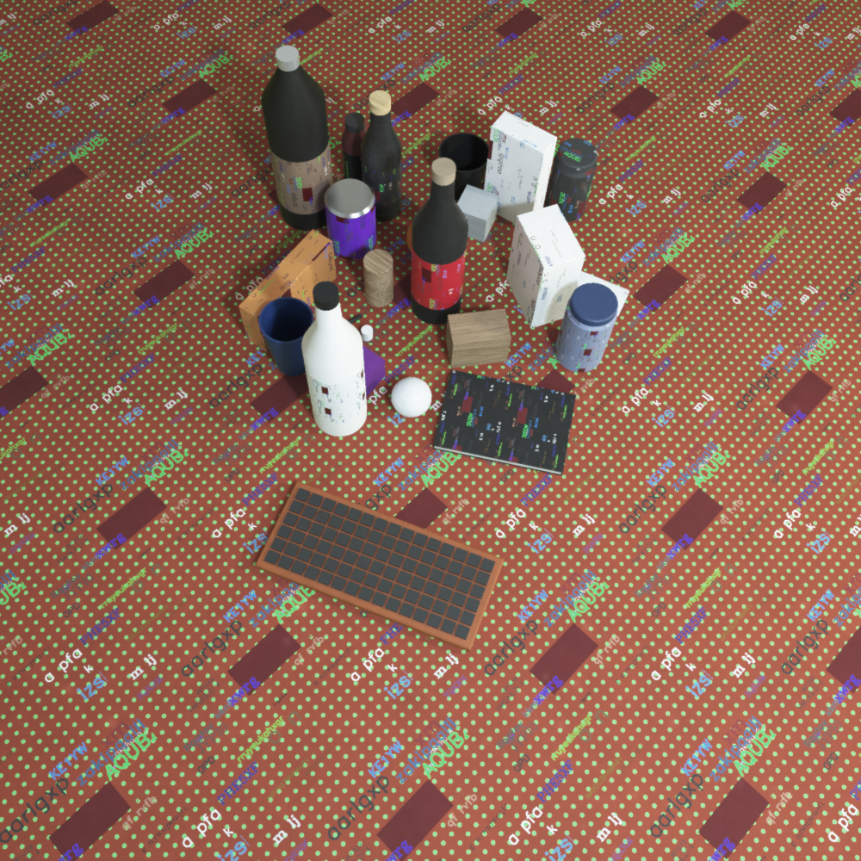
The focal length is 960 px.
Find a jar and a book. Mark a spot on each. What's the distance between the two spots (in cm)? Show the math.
Jar: pixel (572, 177), depth: about 143.1 cm
Book: pixel (505, 422), depth: about 135.5 cm
Difference across the image: about 38.1 cm
Depth difference = 143.1 - 135.5 = 7.6 cm
Straight-line distance = sqrt(difference across the image^2 + depth difference^2) = sqrt(38.1^2 + 7.6^2) = 38.9 cm
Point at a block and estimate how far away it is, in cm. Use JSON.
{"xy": [479, 211], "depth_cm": 146.8}
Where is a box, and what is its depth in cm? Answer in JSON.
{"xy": [543, 264], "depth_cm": 130.3}
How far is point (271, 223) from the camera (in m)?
1.513
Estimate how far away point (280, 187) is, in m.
1.438
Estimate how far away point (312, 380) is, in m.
1.232
